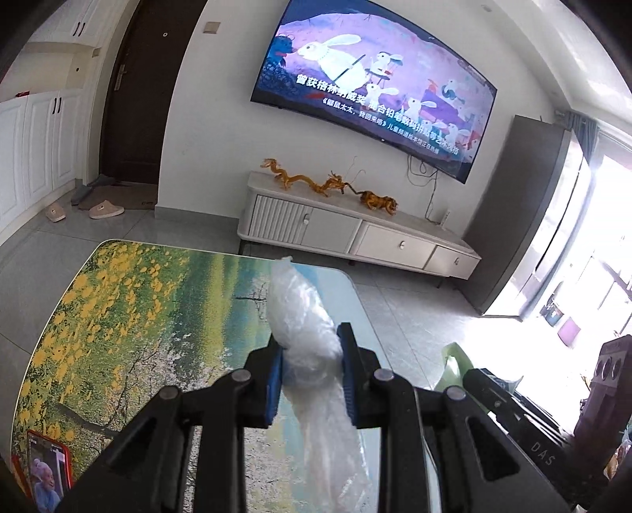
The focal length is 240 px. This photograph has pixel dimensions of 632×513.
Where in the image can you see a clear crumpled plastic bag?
(304, 316)

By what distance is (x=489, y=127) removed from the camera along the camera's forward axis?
132.4cm

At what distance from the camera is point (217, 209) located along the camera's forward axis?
1.408m

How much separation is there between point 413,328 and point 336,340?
52.07 inches

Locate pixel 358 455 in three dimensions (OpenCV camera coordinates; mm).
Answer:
(17, 70, 68)

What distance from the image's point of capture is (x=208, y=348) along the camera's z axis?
1.002 ft

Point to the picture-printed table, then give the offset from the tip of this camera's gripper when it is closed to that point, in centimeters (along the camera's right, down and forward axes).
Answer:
(138,316), offset (-26.7, 4.3, 16.7)

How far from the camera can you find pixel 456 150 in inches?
52.28

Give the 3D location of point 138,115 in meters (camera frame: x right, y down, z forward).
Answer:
(-1.464, -1.264, 1.339)

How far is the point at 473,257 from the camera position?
64.24 inches

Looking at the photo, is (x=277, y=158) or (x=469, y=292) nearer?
(x=277, y=158)

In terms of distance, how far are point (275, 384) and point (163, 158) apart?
61.59 inches

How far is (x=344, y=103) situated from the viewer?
3.619 feet

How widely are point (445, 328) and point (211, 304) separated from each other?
1450 mm

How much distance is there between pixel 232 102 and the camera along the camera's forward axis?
105.5 cm

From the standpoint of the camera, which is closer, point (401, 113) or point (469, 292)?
point (401, 113)

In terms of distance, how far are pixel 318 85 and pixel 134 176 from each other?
1.742 m

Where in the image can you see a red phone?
[47, 470]

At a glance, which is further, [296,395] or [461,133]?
[461,133]

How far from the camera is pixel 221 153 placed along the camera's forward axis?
1213mm

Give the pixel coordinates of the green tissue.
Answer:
(452,363)
